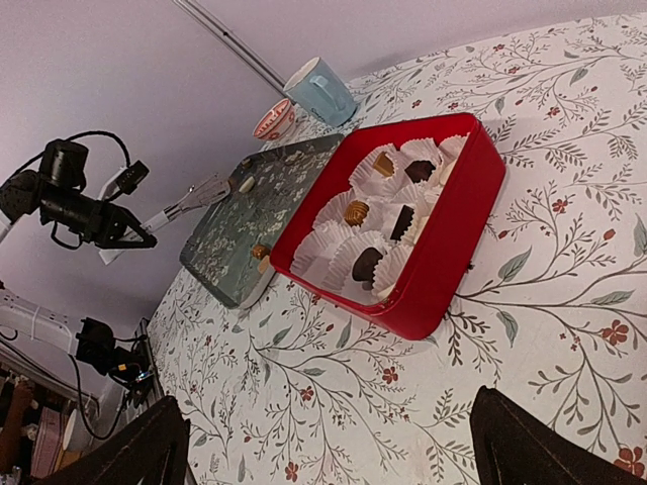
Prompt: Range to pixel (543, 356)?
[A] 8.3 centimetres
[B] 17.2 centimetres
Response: [B] 17.2 centimetres

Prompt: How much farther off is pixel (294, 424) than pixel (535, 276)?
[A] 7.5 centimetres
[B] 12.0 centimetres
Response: [A] 7.5 centimetres

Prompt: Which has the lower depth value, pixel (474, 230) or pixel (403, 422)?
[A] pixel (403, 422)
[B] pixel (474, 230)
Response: [A] pixel (403, 422)

